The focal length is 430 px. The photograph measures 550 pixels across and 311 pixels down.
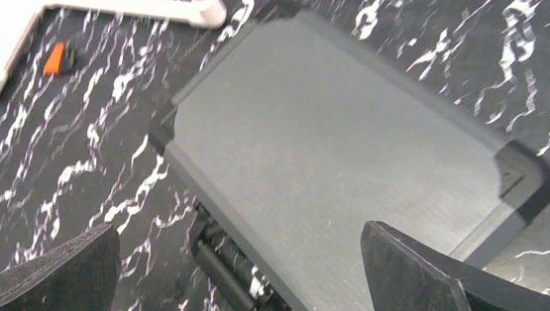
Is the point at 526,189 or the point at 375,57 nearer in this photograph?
the point at 526,189

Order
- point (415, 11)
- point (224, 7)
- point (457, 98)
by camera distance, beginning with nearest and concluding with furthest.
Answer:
point (457, 98) → point (415, 11) → point (224, 7)

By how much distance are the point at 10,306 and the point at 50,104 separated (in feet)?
2.145

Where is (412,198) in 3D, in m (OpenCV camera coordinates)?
(0.105, 0.034, 0.336)

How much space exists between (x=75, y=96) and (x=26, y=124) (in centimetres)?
9.6

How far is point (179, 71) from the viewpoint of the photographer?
589 millimetres

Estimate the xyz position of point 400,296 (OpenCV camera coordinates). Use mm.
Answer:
(33, 37, 113)

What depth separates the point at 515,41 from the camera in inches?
18.37

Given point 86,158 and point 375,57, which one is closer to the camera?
point 375,57

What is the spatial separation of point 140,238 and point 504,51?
0.456 m

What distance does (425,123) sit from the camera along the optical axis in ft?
1.169

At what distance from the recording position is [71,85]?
2.121 ft

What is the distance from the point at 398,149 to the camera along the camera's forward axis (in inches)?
13.94

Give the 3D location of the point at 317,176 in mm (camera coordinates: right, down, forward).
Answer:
(35, 18, 365)

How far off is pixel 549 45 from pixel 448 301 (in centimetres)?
46.3

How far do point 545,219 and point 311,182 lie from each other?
8.52 inches

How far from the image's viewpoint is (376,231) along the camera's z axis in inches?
5.32

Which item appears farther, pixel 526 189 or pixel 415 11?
pixel 415 11

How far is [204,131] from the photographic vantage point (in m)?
0.417

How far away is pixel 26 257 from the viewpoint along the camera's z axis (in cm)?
55.1

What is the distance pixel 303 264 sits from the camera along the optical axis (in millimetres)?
341

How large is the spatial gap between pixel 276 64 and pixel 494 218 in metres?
0.230

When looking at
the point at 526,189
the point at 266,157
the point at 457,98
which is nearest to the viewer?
the point at 526,189
